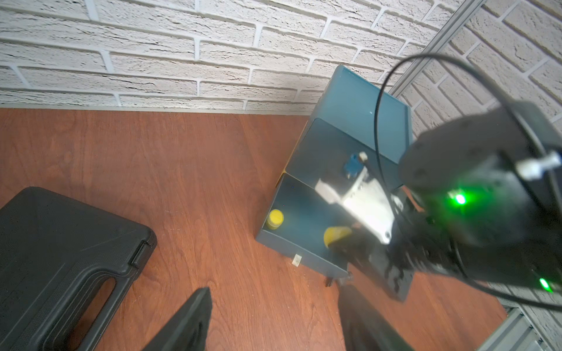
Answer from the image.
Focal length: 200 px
from the fingertips, is the black case seen at [60, 258] under 620 mm away
Yes
